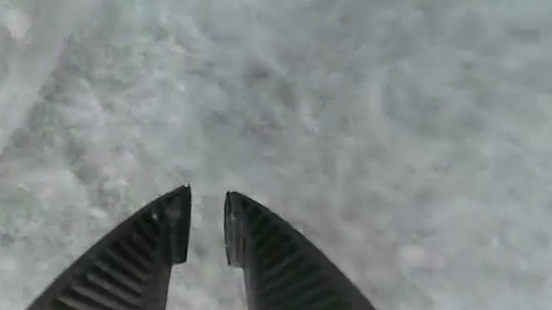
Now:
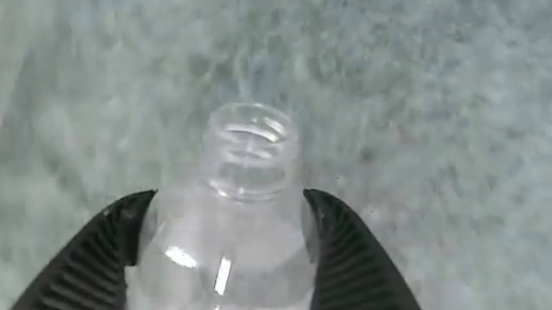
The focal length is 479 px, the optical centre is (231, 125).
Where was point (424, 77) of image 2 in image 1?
[491, 124]
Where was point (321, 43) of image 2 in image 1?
[393, 72]
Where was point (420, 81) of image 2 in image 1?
[486, 128]
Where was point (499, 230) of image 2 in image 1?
[527, 286]
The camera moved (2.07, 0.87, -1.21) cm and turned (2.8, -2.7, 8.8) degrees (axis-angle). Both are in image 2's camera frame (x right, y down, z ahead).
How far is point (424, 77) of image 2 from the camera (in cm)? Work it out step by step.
Match in image 1: (491, 124)
Lens distortion: small
Corrected for the turn = (491, 124) rotated by (-2.8, 2.7, -8.8) degrees = (519, 105)
Disparity in x = 519 − 424 = 95 px
Pixels from centre = 519 − 231 = 288 px
Depth = (focal length × move right − pixels from centre × move ahead) / disparity = (479 × 2.07 − 288 × (-1.21)) / 95 = (991.53 − (-348.48)) / 95 = 1340.01 / 95 = 14.1 cm
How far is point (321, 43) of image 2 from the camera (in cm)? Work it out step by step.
Match in image 1: (393, 72)
Lens distortion: small
Corrected for the turn = (393, 72) rotated by (-2.8, 2.7, -8.8) degrees = (409, 69)
Disparity in x = 409 − 321 = 88 px
Pixels from centre = 409 − 231 = 178 px
Depth = (focal length × move right − pixels from centre × move ahead) / disparity = (479 × 2.07 − 178 × (-1.21)) / 88 = (991.53 − (-215.38)) / 88 = 1206.91 / 88 = 13.7 cm
